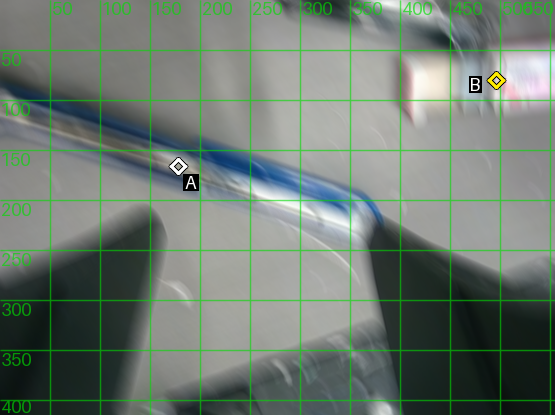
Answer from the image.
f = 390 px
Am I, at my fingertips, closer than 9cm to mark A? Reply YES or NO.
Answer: NO.
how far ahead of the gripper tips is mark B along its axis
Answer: Roughly 15.9cm.
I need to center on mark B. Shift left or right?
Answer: Right.
